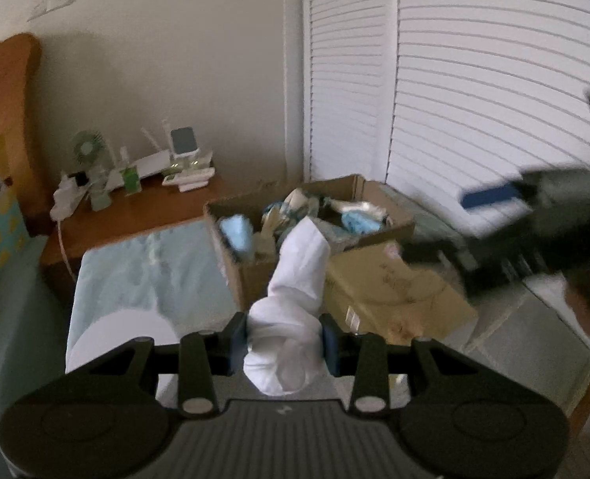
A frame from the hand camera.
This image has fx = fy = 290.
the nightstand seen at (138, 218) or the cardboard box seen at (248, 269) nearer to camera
the cardboard box
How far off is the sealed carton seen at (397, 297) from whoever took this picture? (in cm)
23.4 centimetres
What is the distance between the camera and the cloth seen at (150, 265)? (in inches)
14.3 inches
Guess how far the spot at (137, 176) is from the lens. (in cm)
67.0 centimetres
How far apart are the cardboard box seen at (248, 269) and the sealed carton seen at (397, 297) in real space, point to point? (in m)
0.134 metres
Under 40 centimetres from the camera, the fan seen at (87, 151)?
no
